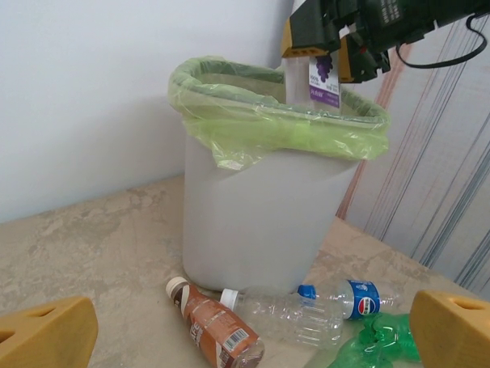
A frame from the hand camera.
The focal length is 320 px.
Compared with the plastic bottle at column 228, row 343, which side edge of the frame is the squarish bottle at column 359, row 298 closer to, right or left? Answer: right
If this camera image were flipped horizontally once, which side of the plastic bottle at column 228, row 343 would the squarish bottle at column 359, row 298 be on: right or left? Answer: left
